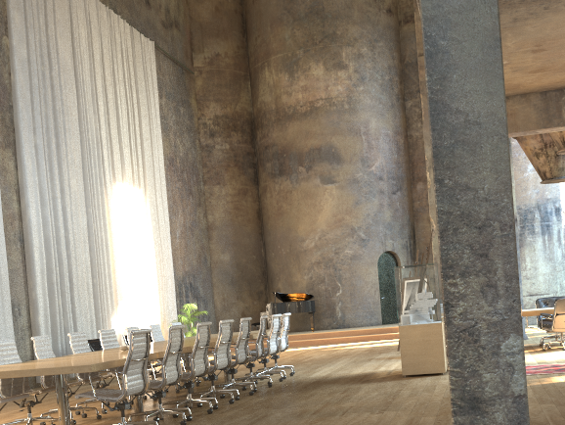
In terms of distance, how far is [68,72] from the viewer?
62.5 feet

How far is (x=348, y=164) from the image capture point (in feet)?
88.4

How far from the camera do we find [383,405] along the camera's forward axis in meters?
8.77

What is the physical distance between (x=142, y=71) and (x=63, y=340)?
29.3 feet

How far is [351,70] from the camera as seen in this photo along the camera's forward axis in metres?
27.3

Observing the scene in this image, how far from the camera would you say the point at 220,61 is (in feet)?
94.6

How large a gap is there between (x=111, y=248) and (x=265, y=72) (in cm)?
1043

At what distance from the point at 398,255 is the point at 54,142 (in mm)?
12785

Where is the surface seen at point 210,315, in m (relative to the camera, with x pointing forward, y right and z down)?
(27.08, -2.28, 3.26)

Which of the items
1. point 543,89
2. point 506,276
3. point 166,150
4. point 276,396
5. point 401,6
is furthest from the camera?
point 401,6

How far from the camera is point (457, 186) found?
517 centimetres

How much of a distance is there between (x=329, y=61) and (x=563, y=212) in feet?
27.5

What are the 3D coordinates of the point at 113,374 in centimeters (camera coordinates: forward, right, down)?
(1035, -207, 197)

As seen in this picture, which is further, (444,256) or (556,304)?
(556,304)

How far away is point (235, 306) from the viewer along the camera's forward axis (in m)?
27.9

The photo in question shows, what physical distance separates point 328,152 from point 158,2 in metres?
6.58

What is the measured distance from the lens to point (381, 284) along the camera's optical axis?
2693cm

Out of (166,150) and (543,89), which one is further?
(166,150)

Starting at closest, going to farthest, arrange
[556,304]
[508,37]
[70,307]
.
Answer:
[508,37], [556,304], [70,307]

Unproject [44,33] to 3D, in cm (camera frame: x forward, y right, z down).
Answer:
(1810, -482, -355)

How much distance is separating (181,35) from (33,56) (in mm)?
10523

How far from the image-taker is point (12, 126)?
54.7 feet
